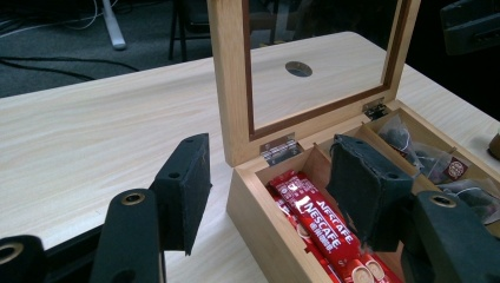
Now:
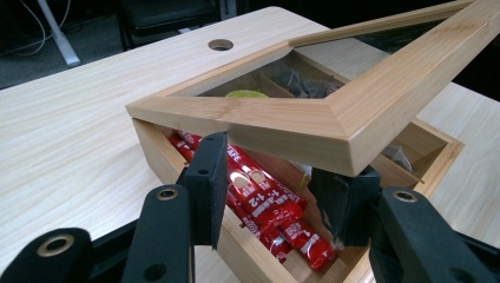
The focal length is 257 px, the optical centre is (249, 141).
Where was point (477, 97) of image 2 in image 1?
out of view
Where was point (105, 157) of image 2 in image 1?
hidden
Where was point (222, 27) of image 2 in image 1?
[298, 48]
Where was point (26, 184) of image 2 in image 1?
[93, 210]
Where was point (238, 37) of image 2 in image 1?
[317, 62]
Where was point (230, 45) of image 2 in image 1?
[308, 71]
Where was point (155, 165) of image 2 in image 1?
[243, 221]
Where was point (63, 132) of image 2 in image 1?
[133, 149]
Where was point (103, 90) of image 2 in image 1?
[176, 103]
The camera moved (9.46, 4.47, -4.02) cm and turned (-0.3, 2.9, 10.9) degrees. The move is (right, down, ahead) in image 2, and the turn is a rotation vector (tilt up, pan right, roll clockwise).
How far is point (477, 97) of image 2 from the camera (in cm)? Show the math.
Same point in image 1: out of view, so can't triangulate
Depth ≈ 43.1 cm
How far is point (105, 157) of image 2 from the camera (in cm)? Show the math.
Same point in image 1: hidden, so can't triangulate
Depth ≈ 30.1 cm
